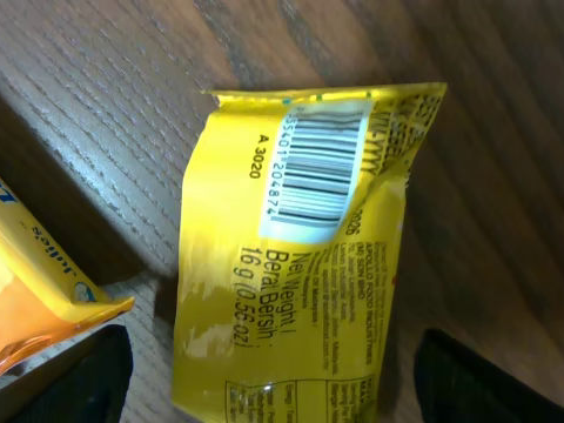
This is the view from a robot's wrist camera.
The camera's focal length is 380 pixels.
Point [479, 309] sits 0.12 m from the camera.
Between point [451, 121] and point [317, 142], the distance is 0.06 m.
In this photo, of point [451, 121] and point [255, 294], the more distant one is point [451, 121].
Point [317, 142] lies at roughly 0.07 m from the camera.
In this image, the depth of point [342, 327] is roughly 0.08 m.
The distance between the lens and point [515, 52] is 0.11 m.
Seen from the camera, point [155, 31] lies at a depth of 0.10 m.
